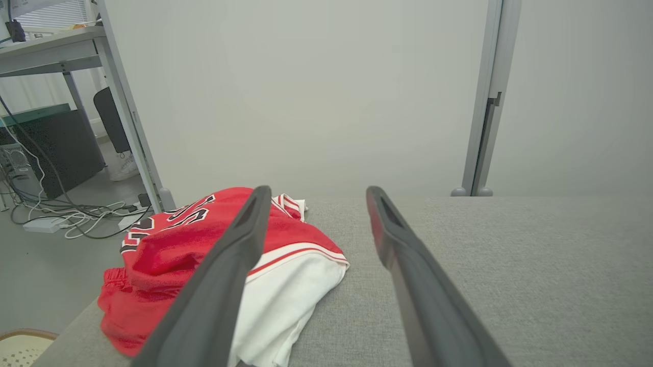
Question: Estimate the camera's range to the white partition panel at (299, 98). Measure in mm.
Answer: Estimated at 675 millimetres.

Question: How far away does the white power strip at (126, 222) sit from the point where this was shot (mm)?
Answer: I'd estimate 1100 millimetres.

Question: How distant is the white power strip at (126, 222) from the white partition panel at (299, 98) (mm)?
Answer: Somewhere around 1017 millimetres.

